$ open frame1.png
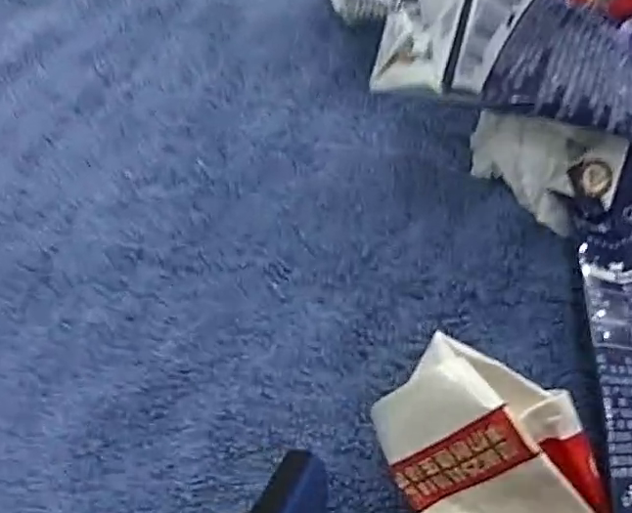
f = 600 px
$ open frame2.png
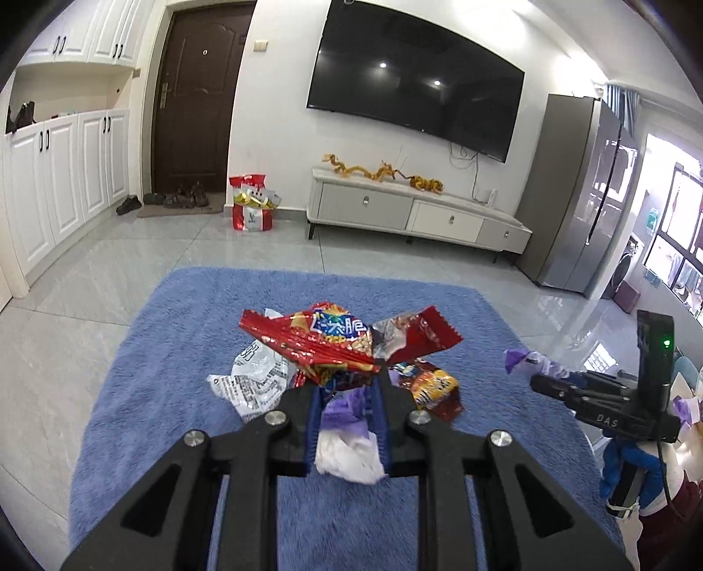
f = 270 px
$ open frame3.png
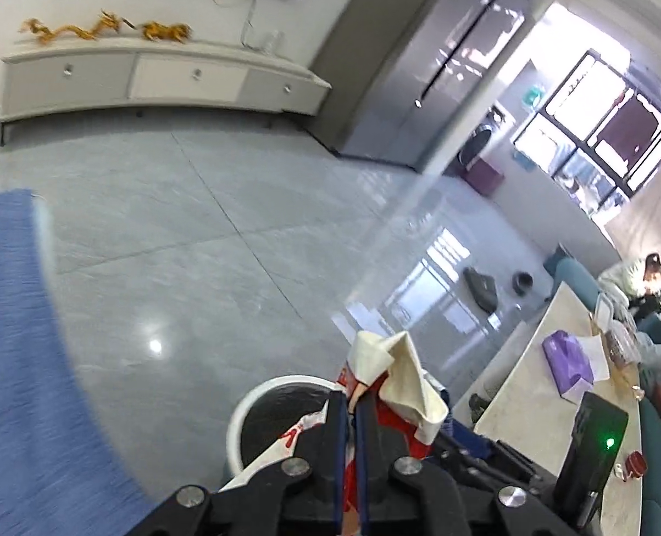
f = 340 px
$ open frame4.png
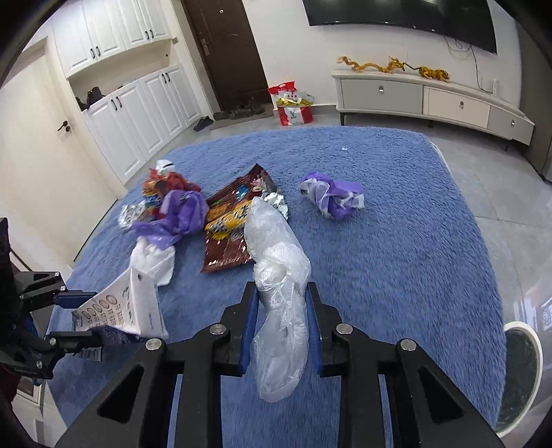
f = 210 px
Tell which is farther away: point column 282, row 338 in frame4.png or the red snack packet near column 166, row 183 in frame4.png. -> the red snack packet near column 166, row 183 in frame4.png
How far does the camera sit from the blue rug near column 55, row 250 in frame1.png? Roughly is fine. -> 16 centimeters
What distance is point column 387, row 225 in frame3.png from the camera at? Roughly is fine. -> 166 centimeters
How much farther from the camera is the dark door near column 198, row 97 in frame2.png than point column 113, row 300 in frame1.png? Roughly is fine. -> 147 centimeters
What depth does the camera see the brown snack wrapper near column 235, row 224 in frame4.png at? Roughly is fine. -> 18 centimeters
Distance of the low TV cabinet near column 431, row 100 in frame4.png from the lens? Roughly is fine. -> 96 centimeters
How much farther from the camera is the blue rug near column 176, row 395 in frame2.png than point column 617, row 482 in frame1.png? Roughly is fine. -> 9 centimeters
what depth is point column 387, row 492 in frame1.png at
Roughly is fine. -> 14 centimeters
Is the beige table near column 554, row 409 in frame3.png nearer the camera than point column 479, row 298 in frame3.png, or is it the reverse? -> the beige table near column 554, row 409 in frame3.png
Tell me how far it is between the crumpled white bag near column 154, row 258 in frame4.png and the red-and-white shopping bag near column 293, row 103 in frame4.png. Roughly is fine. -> 163 centimeters
